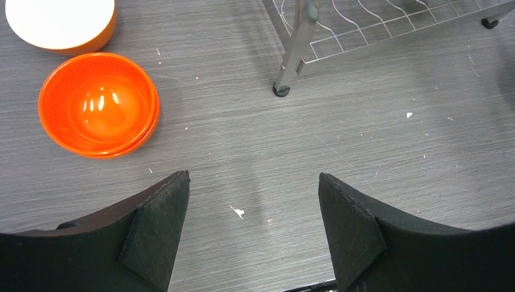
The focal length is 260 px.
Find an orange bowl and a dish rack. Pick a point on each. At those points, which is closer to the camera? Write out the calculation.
Orange bowl: pixel (97, 104), depth ≈ 29.1 cm
Dish rack: pixel (331, 33), depth ≈ 39.6 cm
Compare the depths: 29.1 < 39.6
Answer: orange bowl
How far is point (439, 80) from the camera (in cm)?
39.6
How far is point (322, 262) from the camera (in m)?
0.319
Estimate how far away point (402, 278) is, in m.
0.065
